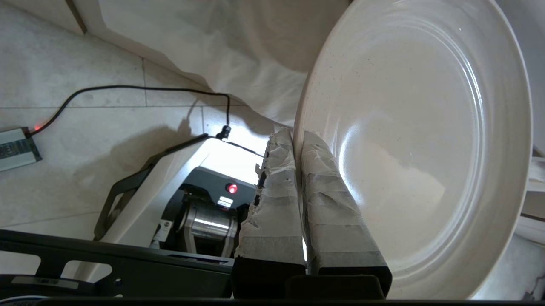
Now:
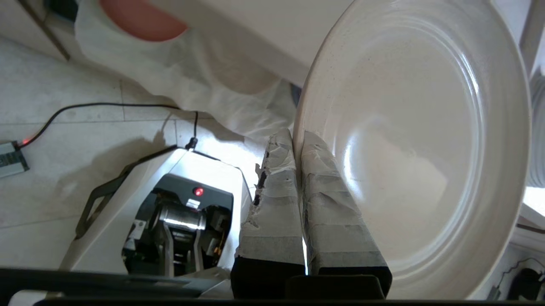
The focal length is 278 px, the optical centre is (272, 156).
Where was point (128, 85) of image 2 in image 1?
[151, 66]
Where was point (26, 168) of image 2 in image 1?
[38, 158]
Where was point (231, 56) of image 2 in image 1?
[283, 24]
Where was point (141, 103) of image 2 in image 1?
[165, 87]
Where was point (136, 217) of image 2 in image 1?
[162, 217]
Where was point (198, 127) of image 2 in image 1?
[230, 114]
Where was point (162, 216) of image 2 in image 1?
[189, 216]
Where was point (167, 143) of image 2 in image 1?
[193, 133]
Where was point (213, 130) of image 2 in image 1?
[245, 119]
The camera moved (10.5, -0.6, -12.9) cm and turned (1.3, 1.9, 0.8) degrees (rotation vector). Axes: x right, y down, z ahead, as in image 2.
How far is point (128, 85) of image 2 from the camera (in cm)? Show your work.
Match in image 1: (151, 66)
Lens distortion: small
With the camera's turn undone = (151, 66) rotated by (-1.3, -1.9, -0.8) degrees = (140, 73)
Parallax in x = 140 - 128 = 12 px
Pixels from centre = 140 - 272 = -132 px
Depth = (focal length × move right - pixels from centre × move ahead) / parallax = (278 × 10.5 - (-132) × (-12.9)) / 12 = (2919 - 1702.8) / 12 = 1216.2 / 12 = 101.4 cm
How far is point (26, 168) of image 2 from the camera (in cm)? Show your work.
Match in image 1: (38, 158)
Lens distortion: small
With the camera's turn undone = (38, 158) rotated by (-1.3, -1.9, -0.8) degrees = (22, 168)
Parallax in x = 22 - 26 = -4 px, too small to triangulate
Depth by eye ≈ 87.4 cm
